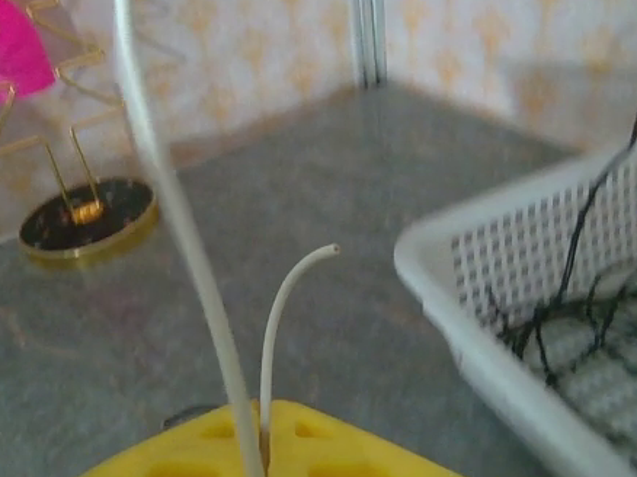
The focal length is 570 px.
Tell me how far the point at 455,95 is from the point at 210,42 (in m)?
0.341

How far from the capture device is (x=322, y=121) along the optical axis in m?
0.767

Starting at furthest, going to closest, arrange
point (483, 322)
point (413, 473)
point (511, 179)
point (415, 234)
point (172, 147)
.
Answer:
point (172, 147) > point (511, 179) > point (483, 322) > point (415, 234) > point (413, 473)

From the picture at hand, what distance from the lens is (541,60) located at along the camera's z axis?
2.138ft

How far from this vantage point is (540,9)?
62.7 centimetres

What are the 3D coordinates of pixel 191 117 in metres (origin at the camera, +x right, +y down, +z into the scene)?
(-0.179, -0.170, 0.779)

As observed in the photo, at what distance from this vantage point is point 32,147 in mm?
678

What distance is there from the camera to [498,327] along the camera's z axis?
1.351 ft

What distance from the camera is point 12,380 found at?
0.447 metres

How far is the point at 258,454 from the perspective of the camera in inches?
2.86

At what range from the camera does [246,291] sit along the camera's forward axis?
1.651ft

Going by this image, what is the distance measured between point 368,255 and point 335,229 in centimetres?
5.5

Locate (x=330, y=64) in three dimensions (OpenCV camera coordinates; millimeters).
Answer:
(18, -267, 867)

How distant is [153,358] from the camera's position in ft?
1.480

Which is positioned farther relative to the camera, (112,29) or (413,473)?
(112,29)

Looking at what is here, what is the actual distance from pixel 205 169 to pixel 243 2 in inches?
9.41

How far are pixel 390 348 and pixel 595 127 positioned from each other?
1.220 ft

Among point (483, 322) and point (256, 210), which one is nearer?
point (483, 322)

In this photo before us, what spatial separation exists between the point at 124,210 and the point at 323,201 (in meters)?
0.216

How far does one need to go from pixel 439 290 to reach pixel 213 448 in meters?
0.264

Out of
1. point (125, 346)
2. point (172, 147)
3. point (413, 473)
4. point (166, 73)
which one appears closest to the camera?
point (413, 473)

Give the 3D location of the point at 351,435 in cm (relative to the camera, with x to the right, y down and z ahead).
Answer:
(0.4, 2.7, 8.0)

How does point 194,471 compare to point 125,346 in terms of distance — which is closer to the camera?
point 194,471
